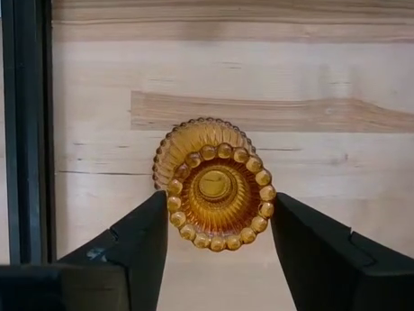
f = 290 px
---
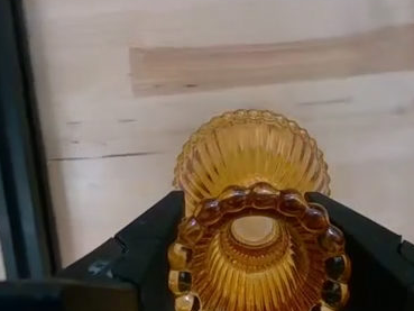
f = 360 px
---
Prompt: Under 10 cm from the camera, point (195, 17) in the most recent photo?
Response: No

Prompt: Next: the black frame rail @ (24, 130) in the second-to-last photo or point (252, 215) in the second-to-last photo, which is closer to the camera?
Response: Point (252, 215) in the second-to-last photo.

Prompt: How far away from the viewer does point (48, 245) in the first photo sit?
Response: 17.8 cm, roughly.

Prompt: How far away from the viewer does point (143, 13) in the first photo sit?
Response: Somewhere near 18.3 cm.

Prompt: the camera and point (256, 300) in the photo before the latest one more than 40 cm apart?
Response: No

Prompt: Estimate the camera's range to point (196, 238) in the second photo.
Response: Close to 8.0 cm.

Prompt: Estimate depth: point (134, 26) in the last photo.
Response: I'd estimate 18.1 cm.

